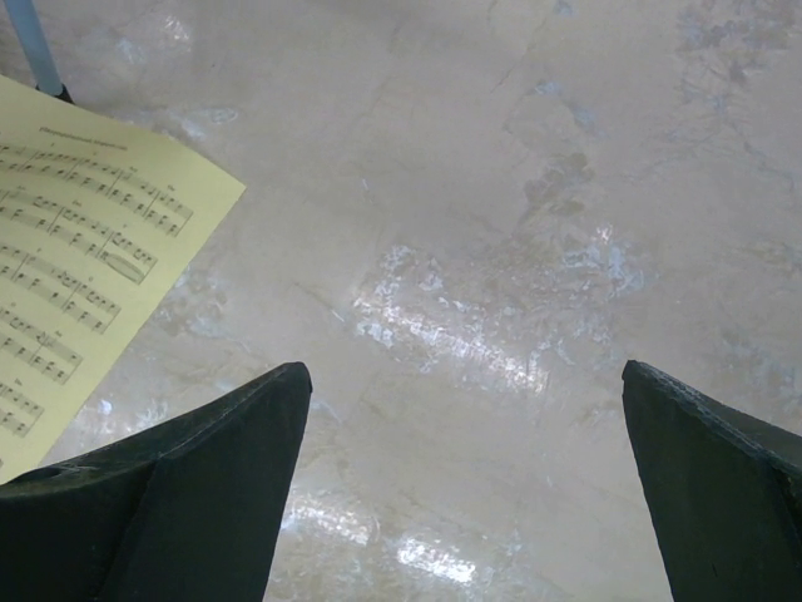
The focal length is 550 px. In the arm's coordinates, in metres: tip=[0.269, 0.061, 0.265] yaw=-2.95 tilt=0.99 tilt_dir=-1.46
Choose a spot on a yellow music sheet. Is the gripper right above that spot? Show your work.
Yellow music sheet: pixel (21, 216)
Going straight down, the gripper lands at: (423, 403)
Error right in the image ~ -0.219 m
Error up in the image ~ 0.098 m
Image right, in the arm's axes = (cos(yaw), sin(yaw)) = (cos(-2.95), sin(-2.95)) = (-0.982, -0.190)
Image up, in the arm's axes = (-sin(yaw), cos(yaw)) = (0.190, -0.982)
Move = error right * image right + error up * image up = -0.219 * (-0.982, -0.190) + 0.098 * (0.190, -0.982) = (0.234, -0.055) m
Target = tip + move = (0.269, 0.061) + (0.234, -0.055) = (0.503, 0.006) m
Length of the move = sqrt(0.234**2 + (-0.055)**2) = 0.240 m
Lined up (within 0.02 m)? 0.240 >= 0.02, so no
